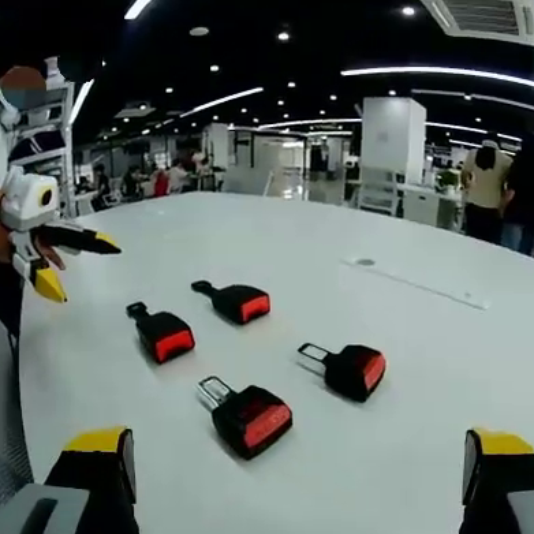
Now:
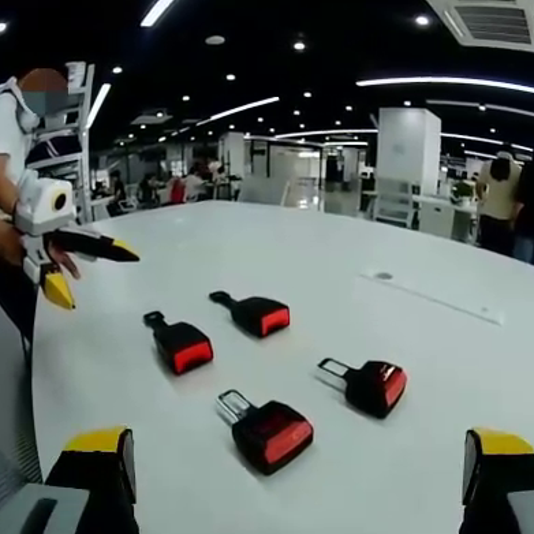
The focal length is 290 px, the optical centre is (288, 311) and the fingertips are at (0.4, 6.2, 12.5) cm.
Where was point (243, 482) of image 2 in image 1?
[225, 468]
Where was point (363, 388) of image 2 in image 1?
[343, 372]
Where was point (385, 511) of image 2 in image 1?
[367, 495]
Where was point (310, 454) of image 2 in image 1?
[290, 437]
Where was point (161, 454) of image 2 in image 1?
[145, 442]
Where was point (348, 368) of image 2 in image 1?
[328, 352]
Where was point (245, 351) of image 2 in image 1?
[226, 338]
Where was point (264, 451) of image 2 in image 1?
[244, 436]
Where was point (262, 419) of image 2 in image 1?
[243, 405]
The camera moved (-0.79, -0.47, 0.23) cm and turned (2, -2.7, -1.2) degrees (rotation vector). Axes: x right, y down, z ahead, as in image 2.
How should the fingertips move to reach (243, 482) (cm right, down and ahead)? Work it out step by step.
In image 1: (225, 468)
Lens distortion: too large to triangulate
Depth by eye ≈ 18.9 cm
Right of the camera ≈ -3.4 cm
Down from the camera ≈ 12.9 cm
From the fingertips = (right, down, depth) - fingertips = (-3.4, 12.9, 18.9) - (0.4, 6.2, 12.5) = (-3.8, 6.7, 6.4) cm
Would closing now pinch that exact spot? no
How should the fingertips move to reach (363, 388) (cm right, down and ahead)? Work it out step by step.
In image 1: (343, 372)
Lens distortion: small
With the camera's turn undone = (343, 372) rotated by (-2, 2.7, 1.2) degrees = (356, 385)
Disparity in x = 356 - 363 = -7 px, too small to triangulate
Depth by eye ≈ 25.5 cm
Right of the camera ≈ 7.0 cm
Down from the camera ≈ 7.1 cm
From the fingertips = (right, down, depth) - fingertips = (7.0, 7.1, 25.5) - (0.4, 6.2, 12.5) = (6.6, 0.9, 13.0) cm
Would closing now pinch that exact spot? no
